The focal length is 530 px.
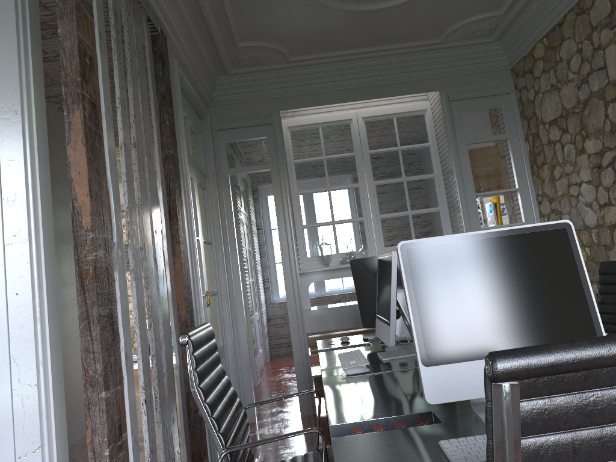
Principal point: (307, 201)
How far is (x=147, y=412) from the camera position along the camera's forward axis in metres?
2.26

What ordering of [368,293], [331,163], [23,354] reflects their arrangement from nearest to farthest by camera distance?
[23,354]
[368,293]
[331,163]

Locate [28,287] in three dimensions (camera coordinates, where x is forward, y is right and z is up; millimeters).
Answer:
(2036, -1068, -329)

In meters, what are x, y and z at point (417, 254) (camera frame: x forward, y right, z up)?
(1.43, 0.29, -0.14)

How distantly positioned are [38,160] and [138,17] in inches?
47.1

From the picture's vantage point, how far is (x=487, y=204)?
4938mm

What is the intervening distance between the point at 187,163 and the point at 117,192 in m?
1.25

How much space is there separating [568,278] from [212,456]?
255 cm

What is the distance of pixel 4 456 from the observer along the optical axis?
6.43 ft

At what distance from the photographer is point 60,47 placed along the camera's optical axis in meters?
1.89

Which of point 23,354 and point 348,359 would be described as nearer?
point 23,354

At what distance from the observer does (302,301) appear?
4618mm

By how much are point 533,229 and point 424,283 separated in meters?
0.34

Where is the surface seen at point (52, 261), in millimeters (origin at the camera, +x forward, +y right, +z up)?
(2144, -1030, -245)

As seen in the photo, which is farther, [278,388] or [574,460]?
[278,388]

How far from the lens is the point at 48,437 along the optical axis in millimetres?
1979

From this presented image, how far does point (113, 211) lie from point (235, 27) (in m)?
2.16

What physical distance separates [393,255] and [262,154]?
2.71 meters

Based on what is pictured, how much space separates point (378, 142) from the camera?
518 centimetres

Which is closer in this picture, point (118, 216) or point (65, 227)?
point (118, 216)

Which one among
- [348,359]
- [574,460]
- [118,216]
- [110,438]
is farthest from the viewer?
[348,359]

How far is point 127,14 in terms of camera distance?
2.75 meters

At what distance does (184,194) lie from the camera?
133 inches
